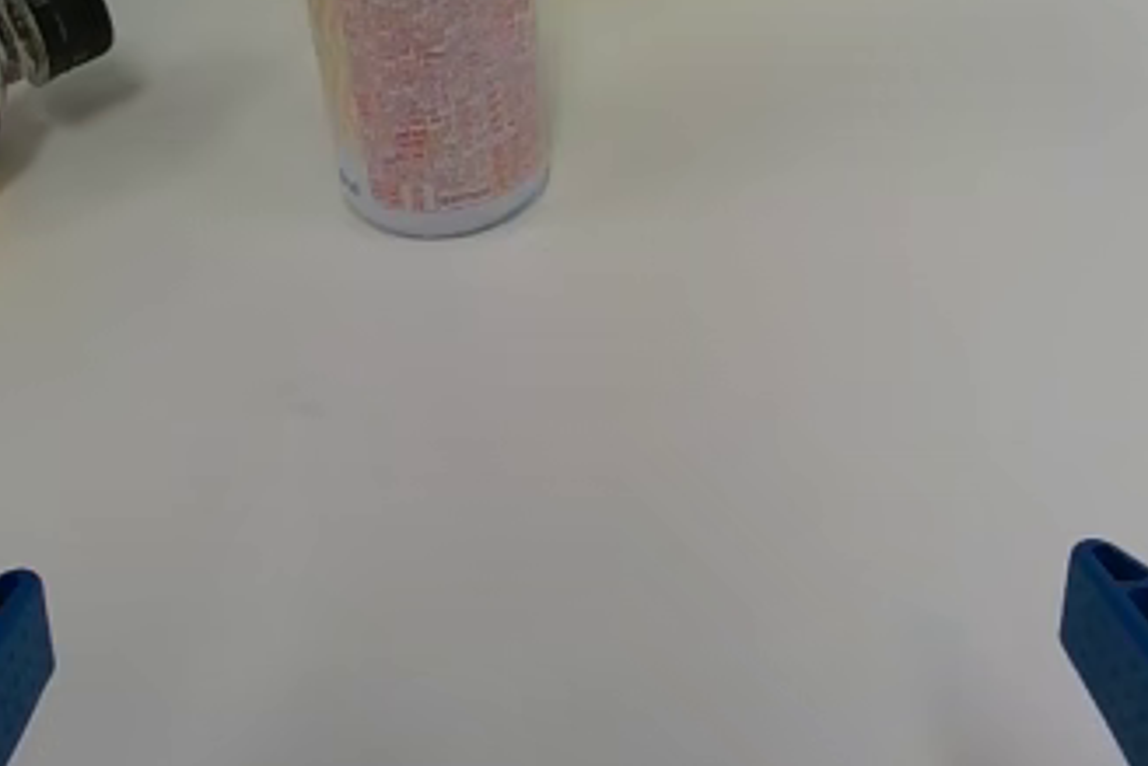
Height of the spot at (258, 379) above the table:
0.0 in
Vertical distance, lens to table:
7.8 in
